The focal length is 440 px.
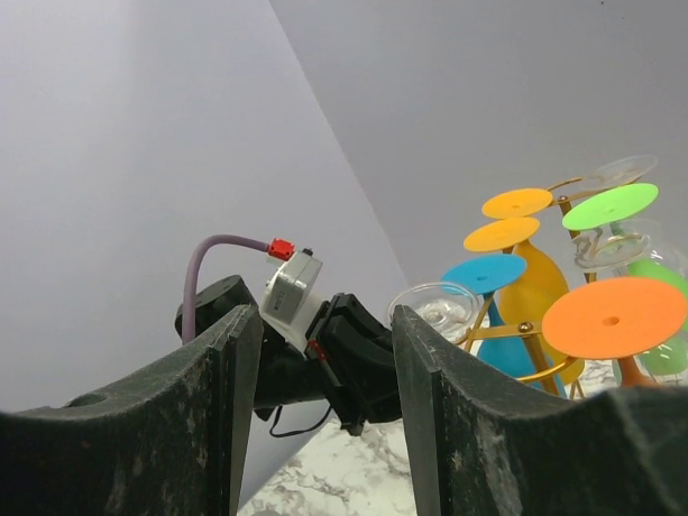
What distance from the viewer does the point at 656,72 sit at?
0.54 meters

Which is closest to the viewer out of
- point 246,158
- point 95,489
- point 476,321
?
point 95,489

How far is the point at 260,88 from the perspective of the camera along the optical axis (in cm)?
88.0

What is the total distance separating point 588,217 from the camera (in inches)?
15.27

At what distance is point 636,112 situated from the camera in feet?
1.88

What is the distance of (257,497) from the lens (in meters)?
0.76

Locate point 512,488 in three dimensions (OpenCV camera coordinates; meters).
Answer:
(0.020, 0.027, 0.051)

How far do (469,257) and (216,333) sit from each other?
85.2cm

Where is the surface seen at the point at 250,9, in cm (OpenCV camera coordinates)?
(-18.7, -49.9, 87.7)

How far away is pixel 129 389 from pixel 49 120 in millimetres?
748

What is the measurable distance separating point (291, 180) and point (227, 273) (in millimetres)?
238

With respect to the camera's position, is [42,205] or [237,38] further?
[237,38]

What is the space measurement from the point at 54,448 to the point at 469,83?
0.77 m

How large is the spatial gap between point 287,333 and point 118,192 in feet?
1.71

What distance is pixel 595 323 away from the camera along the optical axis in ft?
0.85

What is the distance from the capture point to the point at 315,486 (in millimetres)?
725

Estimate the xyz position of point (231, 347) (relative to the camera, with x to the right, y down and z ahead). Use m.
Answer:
(-0.028, 0.022, 0.110)

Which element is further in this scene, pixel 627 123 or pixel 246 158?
pixel 246 158

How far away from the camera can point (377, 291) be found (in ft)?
3.39

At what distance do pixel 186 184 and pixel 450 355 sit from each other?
76.0 cm

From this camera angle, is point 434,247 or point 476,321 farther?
point 434,247

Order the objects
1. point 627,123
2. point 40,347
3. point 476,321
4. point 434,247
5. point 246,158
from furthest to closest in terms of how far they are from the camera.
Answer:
point 434,247 → point 246,158 → point 40,347 → point 627,123 → point 476,321

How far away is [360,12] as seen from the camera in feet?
2.55
